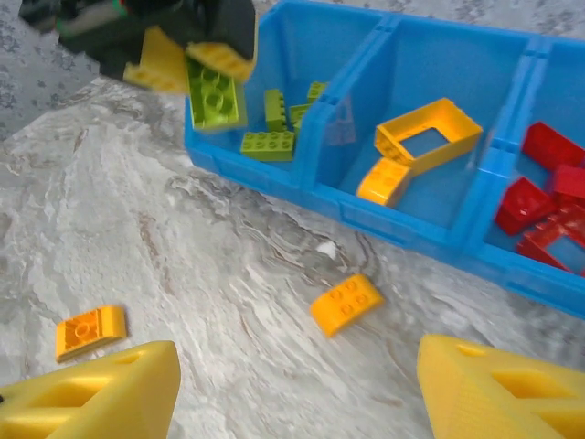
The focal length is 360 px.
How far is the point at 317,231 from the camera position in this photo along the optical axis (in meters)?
0.382

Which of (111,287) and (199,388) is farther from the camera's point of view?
(111,287)

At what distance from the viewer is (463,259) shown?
0.297 meters

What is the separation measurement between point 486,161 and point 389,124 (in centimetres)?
16.2

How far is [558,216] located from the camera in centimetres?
32.8

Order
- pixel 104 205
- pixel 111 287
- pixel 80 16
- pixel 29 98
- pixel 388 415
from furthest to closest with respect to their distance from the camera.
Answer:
pixel 29 98 > pixel 104 205 > pixel 111 287 > pixel 388 415 > pixel 80 16

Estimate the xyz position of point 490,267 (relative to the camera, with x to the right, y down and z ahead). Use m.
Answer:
(0.159, 0.039, 0.287)

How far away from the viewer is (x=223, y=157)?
0.386 meters

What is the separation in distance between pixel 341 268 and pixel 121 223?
10.35 inches

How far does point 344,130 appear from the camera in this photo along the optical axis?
358mm

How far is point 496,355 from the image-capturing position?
7.6 centimetres

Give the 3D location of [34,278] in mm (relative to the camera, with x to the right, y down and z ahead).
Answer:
(-285, 64, 389)

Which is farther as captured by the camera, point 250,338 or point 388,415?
point 250,338

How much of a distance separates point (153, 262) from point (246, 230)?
0.106m

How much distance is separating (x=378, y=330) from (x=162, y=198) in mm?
291

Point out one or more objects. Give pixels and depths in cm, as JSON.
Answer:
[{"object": "orange lego", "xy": [345, 303], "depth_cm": 31.3}, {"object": "orange brick", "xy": [384, 182], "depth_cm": 35.6}]

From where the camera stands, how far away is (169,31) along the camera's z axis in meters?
0.163

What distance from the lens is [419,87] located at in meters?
0.442
